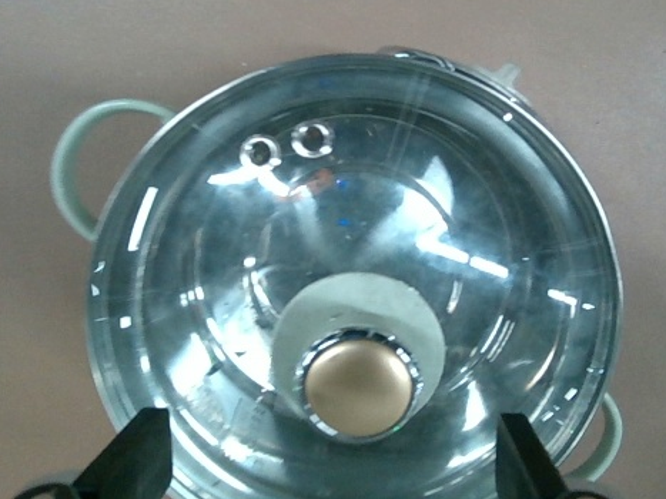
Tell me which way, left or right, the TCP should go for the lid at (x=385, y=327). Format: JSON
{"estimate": "right"}
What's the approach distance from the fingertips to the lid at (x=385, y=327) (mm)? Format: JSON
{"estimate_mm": 41}
